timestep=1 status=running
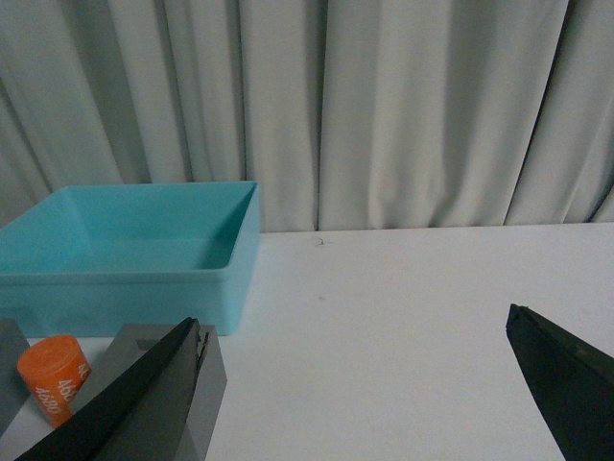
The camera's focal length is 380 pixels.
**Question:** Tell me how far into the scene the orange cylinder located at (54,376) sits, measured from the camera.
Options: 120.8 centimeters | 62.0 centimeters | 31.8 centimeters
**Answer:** 31.8 centimeters

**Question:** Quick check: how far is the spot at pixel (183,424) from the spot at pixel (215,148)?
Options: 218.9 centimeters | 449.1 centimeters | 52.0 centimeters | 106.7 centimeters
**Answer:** 52.0 centimeters

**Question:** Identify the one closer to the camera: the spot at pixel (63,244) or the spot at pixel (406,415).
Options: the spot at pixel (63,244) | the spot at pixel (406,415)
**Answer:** the spot at pixel (406,415)

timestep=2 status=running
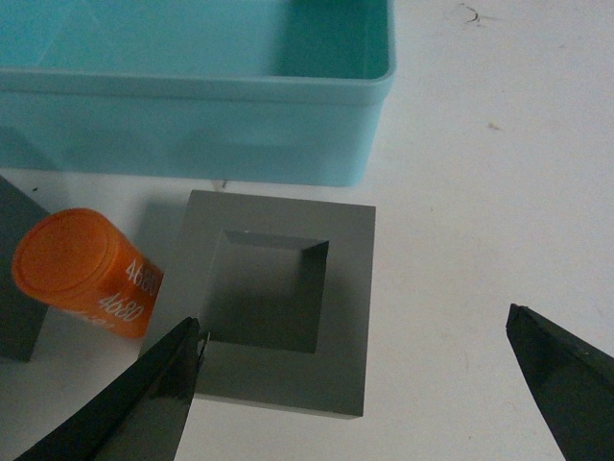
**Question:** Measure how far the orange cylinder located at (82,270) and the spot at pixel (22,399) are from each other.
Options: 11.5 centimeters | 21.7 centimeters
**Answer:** 11.5 centimeters

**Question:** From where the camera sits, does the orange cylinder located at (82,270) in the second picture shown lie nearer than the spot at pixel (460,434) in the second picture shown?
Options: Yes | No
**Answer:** Yes

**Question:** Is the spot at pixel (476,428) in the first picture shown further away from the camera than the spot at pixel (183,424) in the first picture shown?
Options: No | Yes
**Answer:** Yes

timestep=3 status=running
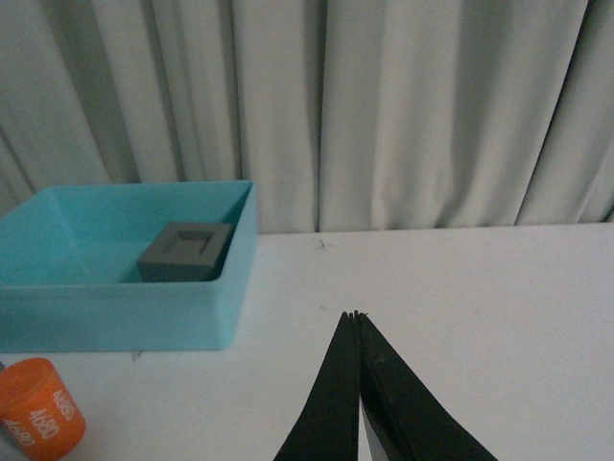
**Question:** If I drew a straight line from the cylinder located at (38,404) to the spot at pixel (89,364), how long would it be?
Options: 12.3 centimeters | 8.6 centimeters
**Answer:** 12.3 centimeters

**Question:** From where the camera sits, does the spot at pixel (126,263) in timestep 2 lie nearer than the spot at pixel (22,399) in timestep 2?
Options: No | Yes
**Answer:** Yes

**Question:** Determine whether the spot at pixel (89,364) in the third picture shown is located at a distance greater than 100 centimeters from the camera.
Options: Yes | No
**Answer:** No

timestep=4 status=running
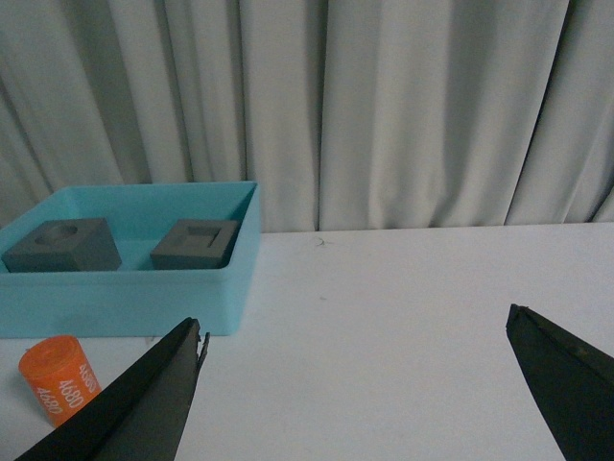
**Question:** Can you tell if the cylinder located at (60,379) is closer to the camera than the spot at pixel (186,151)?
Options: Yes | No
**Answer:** Yes

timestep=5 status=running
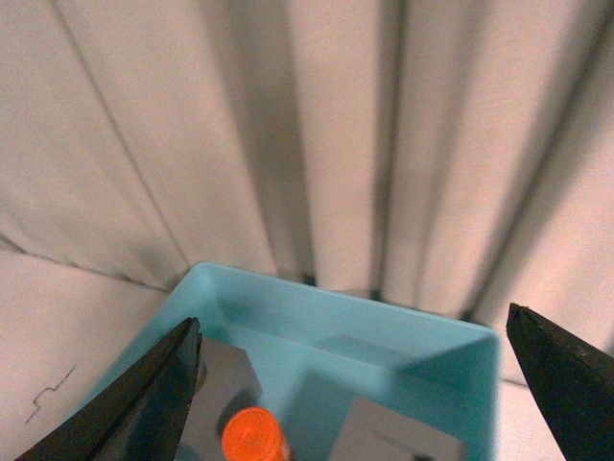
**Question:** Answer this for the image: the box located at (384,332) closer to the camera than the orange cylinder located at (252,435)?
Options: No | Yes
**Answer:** No

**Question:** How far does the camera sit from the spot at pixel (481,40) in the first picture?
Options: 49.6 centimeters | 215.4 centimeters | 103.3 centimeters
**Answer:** 49.6 centimeters

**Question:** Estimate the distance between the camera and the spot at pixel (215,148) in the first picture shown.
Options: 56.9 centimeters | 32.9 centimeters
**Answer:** 56.9 centimeters

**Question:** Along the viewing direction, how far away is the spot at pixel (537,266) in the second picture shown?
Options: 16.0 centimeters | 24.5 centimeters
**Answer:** 24.5 centimeters

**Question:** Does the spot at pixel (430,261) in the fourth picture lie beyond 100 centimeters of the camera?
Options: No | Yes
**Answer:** No

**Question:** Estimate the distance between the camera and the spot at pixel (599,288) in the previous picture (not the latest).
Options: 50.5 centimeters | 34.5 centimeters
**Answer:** 50.5 centimeters

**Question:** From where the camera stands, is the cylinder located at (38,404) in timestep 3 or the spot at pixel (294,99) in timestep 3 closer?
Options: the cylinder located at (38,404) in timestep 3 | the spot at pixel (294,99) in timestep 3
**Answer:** the cylinder located at (38,404) in timestep 3

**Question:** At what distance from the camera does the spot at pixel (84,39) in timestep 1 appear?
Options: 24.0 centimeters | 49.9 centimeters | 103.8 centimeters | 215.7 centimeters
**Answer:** 49.9 centimeters

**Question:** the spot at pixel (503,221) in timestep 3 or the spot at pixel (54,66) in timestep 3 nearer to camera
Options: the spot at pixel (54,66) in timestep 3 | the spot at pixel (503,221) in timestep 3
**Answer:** the spot at pixel (54,66) in timestep 3

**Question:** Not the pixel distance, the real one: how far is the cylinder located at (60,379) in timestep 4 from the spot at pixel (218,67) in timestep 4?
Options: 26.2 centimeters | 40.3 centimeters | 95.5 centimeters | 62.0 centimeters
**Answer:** 40.3 centimeters

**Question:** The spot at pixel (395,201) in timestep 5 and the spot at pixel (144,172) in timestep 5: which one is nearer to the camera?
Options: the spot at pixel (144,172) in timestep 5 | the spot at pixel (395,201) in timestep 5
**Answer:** the spot at pixel (395,201) in timestep 5

